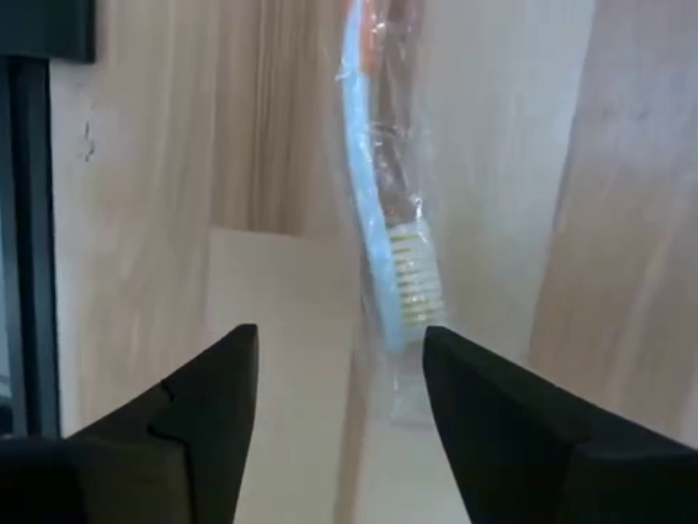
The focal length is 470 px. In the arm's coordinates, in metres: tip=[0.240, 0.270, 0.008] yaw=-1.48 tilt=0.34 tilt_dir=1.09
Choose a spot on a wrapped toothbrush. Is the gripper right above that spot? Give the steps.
Wrapped toothbrush: pixel (391, 219)
Spot straight below the gripper: (356, 320)
Gap right in the image ≈ 0.008 m
Gap up in the image ≈ 0.027 m
Image right, in the arm's axes = (cos(yaw), sin(yaw)) = (cos(-1.48), sin(-1.48)) = (0.091, -0.996)
Image up, in the arm's axes = (-sin(yaw), cos(yaw)) = (0.996, 0.091)
Move = gap right · image right + gap up · image up = 0.008 · (0.091, -0.996) + 0.027 · (0.996, 0.091) = (0.028, -0.006) m
Target = tip + move = (0.240, 0.270) + (0.028, -0.006) = (0.268, 0.264) m
Length of the move = √(0.028² + (-0.006)²) = 0.029 m
Lined up (within 0.02 m)? 0.029 ≥ 0.02, so no
